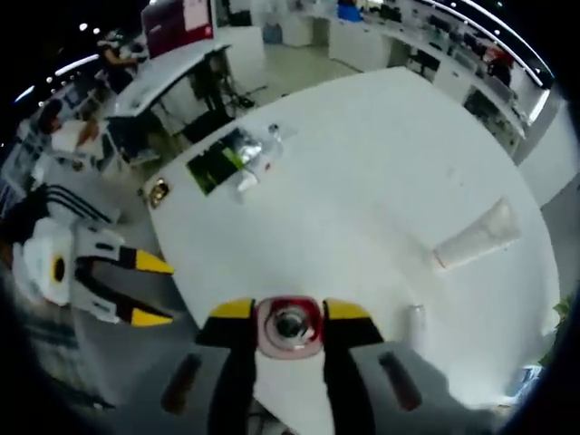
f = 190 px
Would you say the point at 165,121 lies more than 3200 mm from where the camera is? no
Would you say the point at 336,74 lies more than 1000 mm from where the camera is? yes
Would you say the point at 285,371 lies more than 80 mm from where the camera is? yes
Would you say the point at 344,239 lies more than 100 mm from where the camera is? yes
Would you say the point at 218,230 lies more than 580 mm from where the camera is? no
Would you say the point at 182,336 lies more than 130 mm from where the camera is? yes
